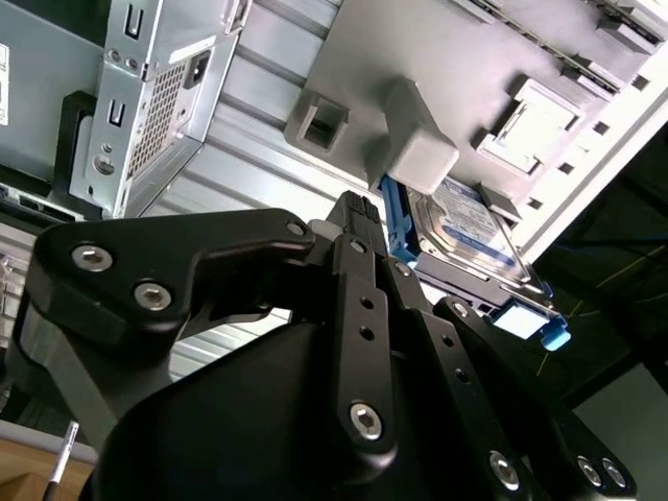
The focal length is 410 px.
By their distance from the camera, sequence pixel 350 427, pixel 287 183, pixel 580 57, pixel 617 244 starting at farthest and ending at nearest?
1. pixel 617 244
2. pixel 287 183
3. pixel 580 57
4. pixel 350 427

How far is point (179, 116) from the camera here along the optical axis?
0.982ft

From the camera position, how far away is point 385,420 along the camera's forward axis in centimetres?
6.6

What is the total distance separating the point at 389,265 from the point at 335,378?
0.06 meters

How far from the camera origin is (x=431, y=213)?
269 millimetres

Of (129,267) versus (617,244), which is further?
(617,244)

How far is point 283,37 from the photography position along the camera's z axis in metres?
0.31

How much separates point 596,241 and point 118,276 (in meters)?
1.30

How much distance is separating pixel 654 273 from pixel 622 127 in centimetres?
134.5

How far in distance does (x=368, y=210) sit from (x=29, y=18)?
160mm

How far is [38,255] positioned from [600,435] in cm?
199.7

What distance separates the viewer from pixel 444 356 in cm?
8.9

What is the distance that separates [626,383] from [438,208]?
5.620ft

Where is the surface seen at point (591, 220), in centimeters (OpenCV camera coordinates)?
(79.5, -8.5, 125.8)

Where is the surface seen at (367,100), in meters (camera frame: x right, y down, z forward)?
(0.028, -0.118, 0.329)

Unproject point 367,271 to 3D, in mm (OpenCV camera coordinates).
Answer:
(10, 7, 115)

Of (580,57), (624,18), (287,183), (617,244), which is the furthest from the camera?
(617,244)

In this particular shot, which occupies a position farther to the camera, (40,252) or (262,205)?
(262,205)

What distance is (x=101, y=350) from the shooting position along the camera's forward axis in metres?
0.07

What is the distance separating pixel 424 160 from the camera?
0.21 meters

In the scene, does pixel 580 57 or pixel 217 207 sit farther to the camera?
pixel 217 207

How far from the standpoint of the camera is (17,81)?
181mm

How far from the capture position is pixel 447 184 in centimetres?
33.3
